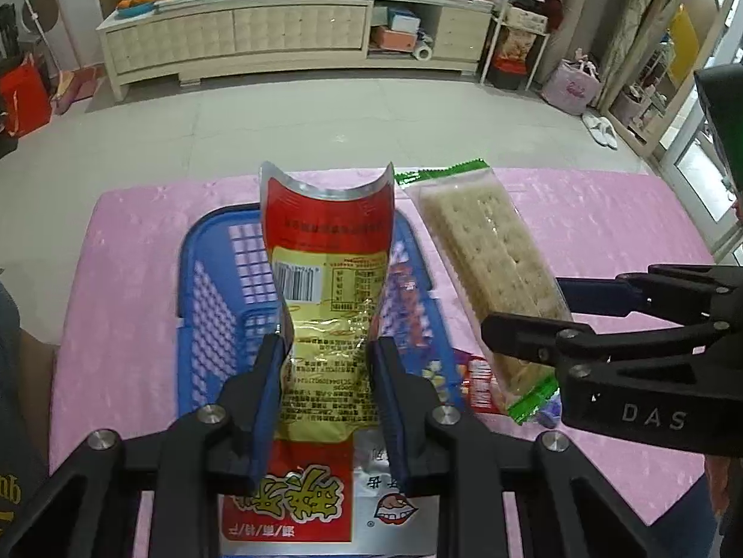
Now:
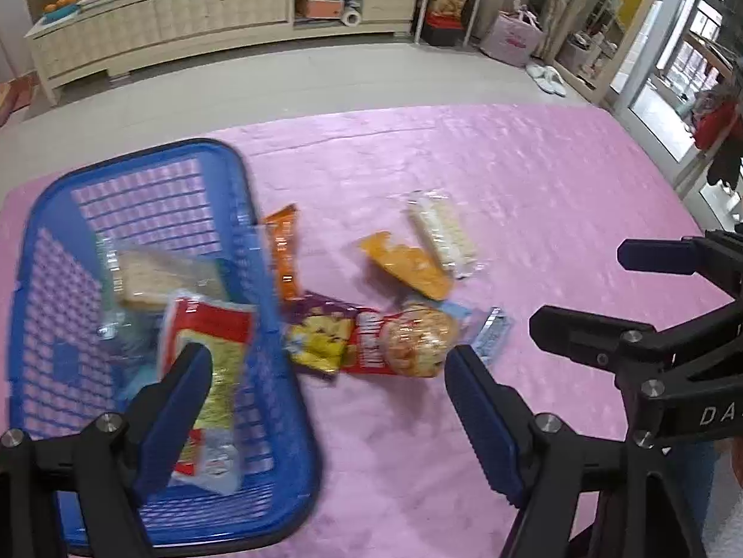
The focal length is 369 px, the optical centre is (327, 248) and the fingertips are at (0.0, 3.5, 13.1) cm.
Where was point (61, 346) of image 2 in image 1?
[211, 378]
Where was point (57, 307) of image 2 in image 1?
[207, 340]
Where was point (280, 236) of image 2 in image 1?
[405, 281]
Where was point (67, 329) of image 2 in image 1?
[213, 361]
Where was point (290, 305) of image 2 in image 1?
[420, 350]
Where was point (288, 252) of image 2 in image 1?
[415, 298]
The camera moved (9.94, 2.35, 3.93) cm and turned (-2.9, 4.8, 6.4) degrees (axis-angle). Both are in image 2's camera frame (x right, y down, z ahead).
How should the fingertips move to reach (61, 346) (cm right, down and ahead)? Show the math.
Same point in image 1: (211, 378)
Lens distortion: too large to triangulate
Estimated depth ≈ 21.7 cm
Right of the camera ≈ -19.9 cm
Down from the camera ≈ 7.3 cm
From the fingertips = (right, down, depth) − fingertips = (-19.9, 7.3, 21.7) − (0.0, 3.5, 13.1) = (-19.9, 3.8, 8.6) cm
Between the fingers? no
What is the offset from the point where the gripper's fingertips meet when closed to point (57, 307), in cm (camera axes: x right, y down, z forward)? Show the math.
Same point in image 1: (207, 340)
Lens distortion: too large to triangulate
Estimated depth ≈ 22.4 cm
Right of the camera ≈ -20.6 cm
Down from the camera ≈ 4.5 cm
From the fingertips = (right, down, depth) − fingertips = (-20.6, 4.5, 22.4) − (0.0, 3.5, 13.1) = (-20.6, 1.0, 9.3) cm
Between the fingers? no
